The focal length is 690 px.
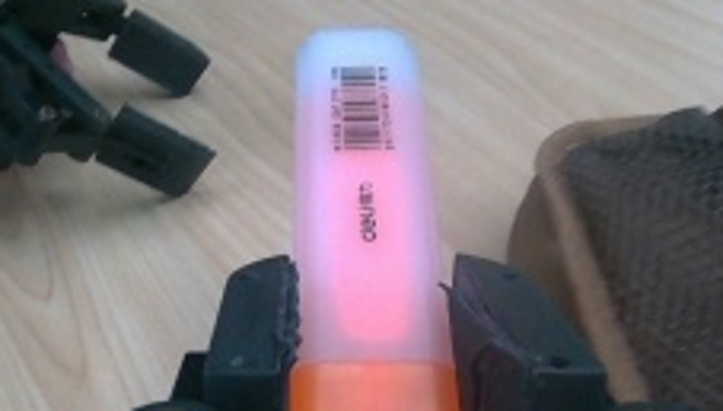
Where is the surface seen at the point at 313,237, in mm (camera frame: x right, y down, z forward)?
(-8, 5, 111)

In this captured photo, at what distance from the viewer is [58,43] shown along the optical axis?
304mm

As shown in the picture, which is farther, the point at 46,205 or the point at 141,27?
the point at 141,27

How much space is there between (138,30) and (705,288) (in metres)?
0.246

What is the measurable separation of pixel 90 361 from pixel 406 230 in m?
0.146

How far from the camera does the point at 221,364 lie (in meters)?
0.073

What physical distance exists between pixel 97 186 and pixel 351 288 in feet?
0.698

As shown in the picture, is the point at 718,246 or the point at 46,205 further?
the point at 46,205

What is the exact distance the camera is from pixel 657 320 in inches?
6.69

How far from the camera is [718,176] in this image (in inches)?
7.58

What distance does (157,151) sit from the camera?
255 millimetres

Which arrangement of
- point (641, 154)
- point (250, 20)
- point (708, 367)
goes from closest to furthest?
point (708, 367) < point (641, 154) < point (250, 20)

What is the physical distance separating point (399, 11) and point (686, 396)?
0.923 feet

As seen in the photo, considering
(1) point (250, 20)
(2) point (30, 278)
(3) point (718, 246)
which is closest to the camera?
(3) point (718, 246)

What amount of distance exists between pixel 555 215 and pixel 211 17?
0.854 feet

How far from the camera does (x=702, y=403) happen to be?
0.152m

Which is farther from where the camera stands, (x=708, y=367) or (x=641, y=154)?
(x=641, y=154)

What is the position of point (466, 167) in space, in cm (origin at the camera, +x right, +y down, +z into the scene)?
(4.1, -1.5, 28.3)

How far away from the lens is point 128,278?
0.795ft

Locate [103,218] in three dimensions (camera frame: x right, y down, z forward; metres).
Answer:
(-0.102, 0.005, 0.268)

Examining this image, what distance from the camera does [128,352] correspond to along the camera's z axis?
0.217 m

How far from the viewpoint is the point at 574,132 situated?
0.227 metres

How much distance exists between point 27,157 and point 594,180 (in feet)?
0.584
